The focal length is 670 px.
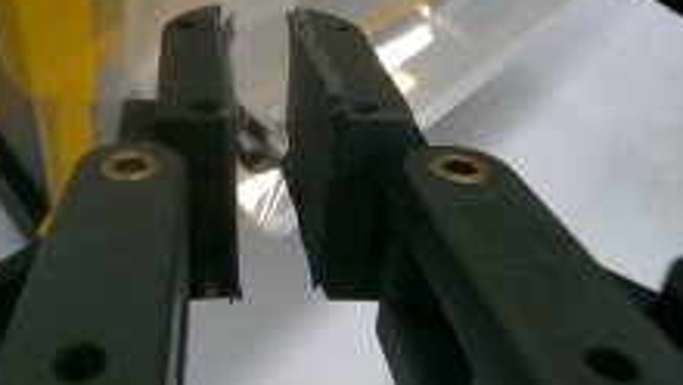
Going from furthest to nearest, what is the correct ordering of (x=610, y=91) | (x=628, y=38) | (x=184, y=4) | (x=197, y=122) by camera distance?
(x=628, y=38), (x=610, y=91), (x=184, y=4), (x=197, y=122)

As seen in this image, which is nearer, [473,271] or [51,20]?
[473,271]

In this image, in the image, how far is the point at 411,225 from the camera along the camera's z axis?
3.11 inches

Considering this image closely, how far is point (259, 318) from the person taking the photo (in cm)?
40.1

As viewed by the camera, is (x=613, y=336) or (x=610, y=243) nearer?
(x=613, y=336)

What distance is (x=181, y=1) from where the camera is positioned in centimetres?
15.6

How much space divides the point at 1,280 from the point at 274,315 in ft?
1.11

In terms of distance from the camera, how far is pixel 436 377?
0.266 ft

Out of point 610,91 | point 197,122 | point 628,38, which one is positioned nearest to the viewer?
point 197,122

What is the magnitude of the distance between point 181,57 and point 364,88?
0.094 ft

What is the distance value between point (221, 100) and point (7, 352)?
1.79 inches

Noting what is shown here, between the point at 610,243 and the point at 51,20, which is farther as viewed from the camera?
the point at 610,243

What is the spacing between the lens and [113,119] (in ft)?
0.78

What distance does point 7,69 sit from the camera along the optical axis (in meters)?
0.19

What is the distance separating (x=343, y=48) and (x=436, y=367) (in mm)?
48

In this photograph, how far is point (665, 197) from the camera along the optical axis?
1.751ft

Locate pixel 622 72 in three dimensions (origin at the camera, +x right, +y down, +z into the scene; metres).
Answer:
(0.228, -0.101, 0.600)

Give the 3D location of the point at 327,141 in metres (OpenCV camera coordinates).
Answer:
(-0.002, -0.007, 0.089)

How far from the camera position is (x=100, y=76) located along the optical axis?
211 millimetres

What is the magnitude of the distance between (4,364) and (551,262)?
50 millimetres

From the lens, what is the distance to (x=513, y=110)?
545 millimetres

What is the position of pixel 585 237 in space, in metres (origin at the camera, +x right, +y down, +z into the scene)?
(0.160, 0.028, 0.494)
